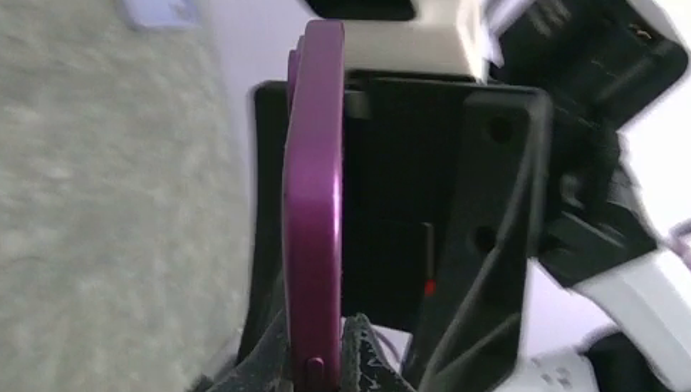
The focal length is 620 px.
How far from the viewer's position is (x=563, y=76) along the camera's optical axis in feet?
0.832

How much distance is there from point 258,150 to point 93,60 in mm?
325

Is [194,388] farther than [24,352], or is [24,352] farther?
[194,388]

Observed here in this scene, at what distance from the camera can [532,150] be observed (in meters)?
0.181

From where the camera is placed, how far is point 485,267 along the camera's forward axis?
0.596 feet

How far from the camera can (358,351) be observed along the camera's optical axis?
109mm

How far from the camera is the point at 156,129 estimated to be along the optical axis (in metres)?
0.564

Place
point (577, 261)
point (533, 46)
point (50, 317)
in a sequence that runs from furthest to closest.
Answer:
1. point (50, 317)
2. point (577, 261)
3. point (533, 46)

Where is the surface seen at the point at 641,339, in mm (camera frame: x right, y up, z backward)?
(197, -96, -398)

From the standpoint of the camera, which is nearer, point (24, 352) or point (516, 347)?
point (516, 347)

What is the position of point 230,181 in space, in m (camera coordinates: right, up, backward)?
(-0.135, 0.016, -0.732)

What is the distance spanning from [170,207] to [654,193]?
0.596m

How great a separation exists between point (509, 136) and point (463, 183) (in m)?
0.019

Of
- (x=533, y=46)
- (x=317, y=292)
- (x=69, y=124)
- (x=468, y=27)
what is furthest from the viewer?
(x=69, y=124)

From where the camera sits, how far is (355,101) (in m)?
0.208

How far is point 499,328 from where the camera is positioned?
0.207m

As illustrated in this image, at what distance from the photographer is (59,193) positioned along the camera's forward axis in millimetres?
412

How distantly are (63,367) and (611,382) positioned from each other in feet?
1.325

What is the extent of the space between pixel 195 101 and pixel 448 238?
1.744 feet

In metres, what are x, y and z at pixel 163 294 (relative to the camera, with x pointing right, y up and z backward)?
(-0.156, -0.085, -0.525)

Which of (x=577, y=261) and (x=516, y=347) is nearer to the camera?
(x=516, y=347)

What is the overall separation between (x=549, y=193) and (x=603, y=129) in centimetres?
3.8

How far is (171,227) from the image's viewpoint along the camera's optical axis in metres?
0.563
